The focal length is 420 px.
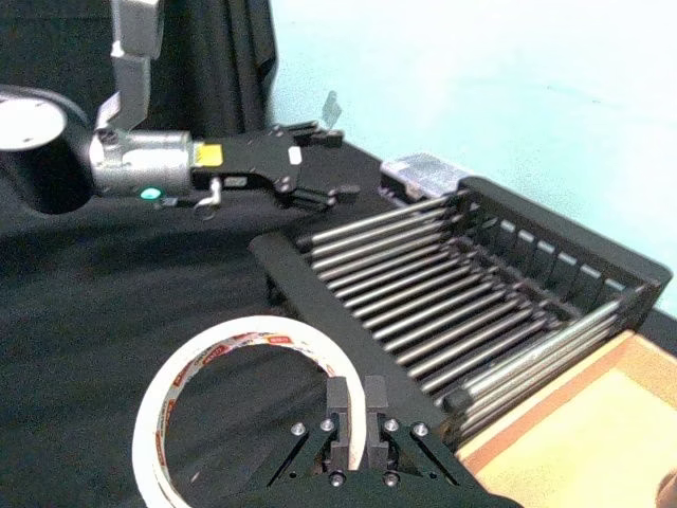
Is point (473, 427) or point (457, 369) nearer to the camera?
point (473, 427)

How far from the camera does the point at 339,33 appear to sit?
0.749m

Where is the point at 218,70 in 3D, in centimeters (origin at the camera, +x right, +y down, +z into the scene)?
(-28.7, -44.5, 97.0)

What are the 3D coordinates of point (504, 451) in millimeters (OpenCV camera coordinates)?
(116, 136, 295)

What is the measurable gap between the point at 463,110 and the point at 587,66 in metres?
0.170

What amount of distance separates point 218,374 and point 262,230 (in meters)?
0.238

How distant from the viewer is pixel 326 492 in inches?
4.58

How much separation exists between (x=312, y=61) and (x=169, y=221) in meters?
0.494

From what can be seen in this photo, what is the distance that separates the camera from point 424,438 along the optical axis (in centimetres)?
14.5

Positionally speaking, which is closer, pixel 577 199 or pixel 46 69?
pixel 577 199

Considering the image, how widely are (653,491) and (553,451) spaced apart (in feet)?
0.200

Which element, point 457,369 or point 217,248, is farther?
point 217,248

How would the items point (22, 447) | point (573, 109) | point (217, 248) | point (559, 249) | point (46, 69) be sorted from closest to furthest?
1. point (22, 447)
2. point (559, 249)
3. point (573, 109)
4. point (217, 248)
5. point (46, 69)

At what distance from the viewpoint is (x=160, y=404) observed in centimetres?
17.6

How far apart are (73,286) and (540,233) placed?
19.17 inches

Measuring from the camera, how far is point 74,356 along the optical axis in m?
0.367

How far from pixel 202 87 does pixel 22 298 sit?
735 mm

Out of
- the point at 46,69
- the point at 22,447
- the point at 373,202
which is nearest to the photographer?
the point at 22,447

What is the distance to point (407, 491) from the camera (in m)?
0.116

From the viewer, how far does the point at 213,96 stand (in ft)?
3.311

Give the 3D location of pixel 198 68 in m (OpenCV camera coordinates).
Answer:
(-0.340, -0.458, 0.986)

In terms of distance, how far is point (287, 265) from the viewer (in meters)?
0.333

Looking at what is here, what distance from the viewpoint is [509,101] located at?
0.499m
